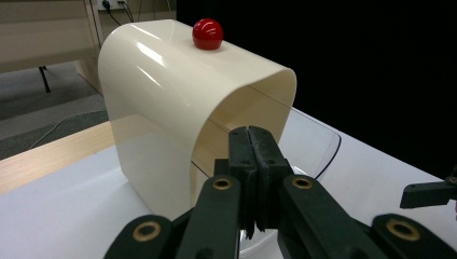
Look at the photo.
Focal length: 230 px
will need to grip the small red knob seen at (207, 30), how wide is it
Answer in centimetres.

2.4

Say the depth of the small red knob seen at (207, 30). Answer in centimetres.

18.5

